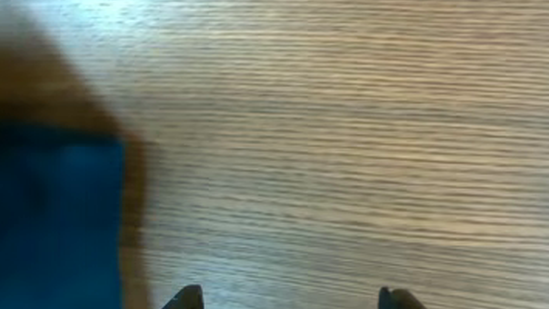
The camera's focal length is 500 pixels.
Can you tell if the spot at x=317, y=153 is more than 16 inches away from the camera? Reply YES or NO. NO
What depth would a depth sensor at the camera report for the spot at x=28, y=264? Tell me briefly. 9.6 inches, roughly.
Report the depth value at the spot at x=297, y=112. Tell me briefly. 8.1 inches or so.
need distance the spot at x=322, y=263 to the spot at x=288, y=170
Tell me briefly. Approximately 1.7 inches.
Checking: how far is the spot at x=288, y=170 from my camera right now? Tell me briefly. It's 8.4 inches away.
